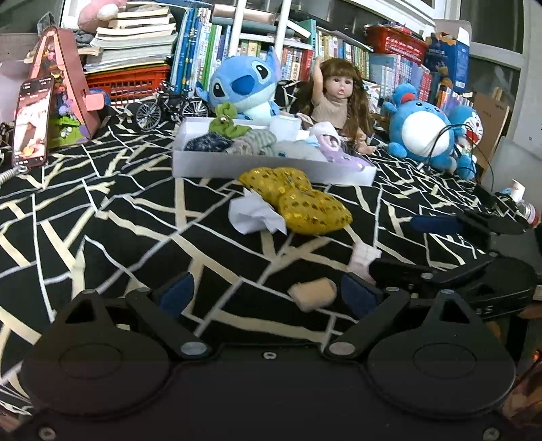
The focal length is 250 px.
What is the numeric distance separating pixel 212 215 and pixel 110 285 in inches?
4.81

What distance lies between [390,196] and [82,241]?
1.313 ft

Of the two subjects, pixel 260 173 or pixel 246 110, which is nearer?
pixel 260 173

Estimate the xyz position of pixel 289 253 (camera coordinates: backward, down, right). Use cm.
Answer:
(-21.7, 3.4, 1.7)

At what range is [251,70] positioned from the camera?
1.452ft

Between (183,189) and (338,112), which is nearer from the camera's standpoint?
(183,189)

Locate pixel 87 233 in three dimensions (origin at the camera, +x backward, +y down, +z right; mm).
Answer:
(-182, 17, -162)

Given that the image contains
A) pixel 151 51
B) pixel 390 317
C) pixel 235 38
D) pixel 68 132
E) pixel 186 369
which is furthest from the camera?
pixel 235 38

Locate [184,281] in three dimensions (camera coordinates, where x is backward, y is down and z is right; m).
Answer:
(-0.119, 0.034, -0.042)

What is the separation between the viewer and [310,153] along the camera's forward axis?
1.159 ft

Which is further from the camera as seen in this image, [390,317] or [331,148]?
[331,148]

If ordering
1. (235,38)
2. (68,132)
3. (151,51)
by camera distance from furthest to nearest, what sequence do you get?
(235,38) > (151,51) > (68,132)

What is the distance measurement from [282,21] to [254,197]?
1.729 ft

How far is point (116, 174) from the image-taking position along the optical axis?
28.1 centimetres

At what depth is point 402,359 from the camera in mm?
50

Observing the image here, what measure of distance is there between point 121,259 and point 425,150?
703mm

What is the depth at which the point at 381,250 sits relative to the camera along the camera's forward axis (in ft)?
0.787

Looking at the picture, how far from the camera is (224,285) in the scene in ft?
0.572

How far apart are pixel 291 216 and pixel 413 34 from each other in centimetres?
88.4

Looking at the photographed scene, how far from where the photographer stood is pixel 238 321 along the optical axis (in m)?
0.150

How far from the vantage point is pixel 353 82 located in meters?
0.533

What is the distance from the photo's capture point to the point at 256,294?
0.173 metres

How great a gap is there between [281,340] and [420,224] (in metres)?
0.186
